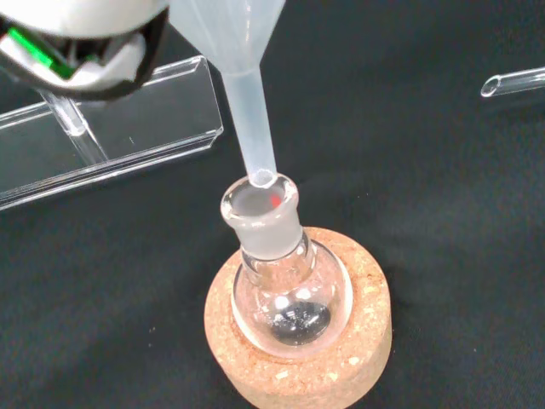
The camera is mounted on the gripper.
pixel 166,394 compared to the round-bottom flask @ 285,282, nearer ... The round-bottom flask @ 285,282.
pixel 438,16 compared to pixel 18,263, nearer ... Pixel 18,263.
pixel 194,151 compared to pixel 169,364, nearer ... Pixel 169,364.
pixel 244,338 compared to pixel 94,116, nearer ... Pixel 244,338.
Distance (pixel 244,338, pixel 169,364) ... 2 inches.
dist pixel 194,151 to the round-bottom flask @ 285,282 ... 7 inches.
